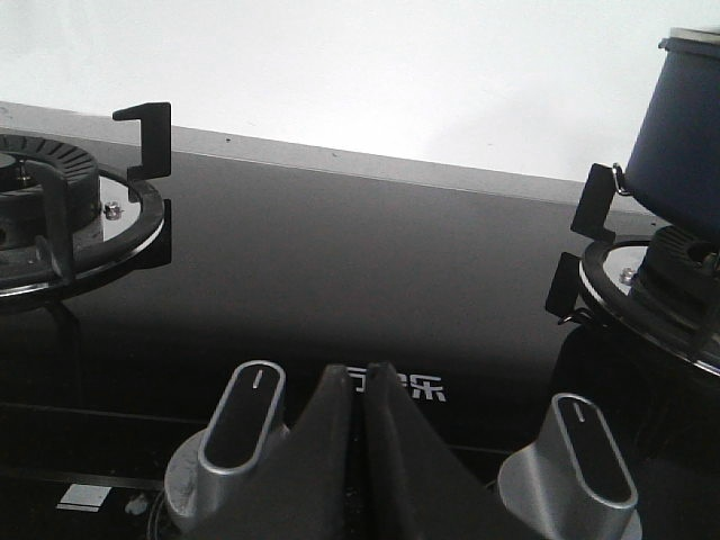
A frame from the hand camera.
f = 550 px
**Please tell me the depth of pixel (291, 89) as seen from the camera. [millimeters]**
around 535 mm

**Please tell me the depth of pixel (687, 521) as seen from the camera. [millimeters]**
around 198 mm

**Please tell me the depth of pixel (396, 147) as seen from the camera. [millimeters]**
around 563 mm

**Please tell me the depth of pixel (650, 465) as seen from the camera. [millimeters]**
around 220 mm

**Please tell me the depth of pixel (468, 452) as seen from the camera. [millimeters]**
around 211 mm

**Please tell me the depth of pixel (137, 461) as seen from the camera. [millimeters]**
around 188 mm

